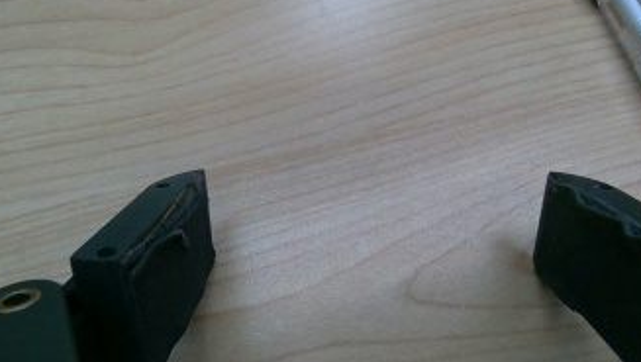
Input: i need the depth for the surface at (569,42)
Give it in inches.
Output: 5.2 inches
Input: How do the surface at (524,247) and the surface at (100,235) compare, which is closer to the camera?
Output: the surface at (100,235)
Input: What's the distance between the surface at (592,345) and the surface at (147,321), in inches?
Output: 3.6 inches
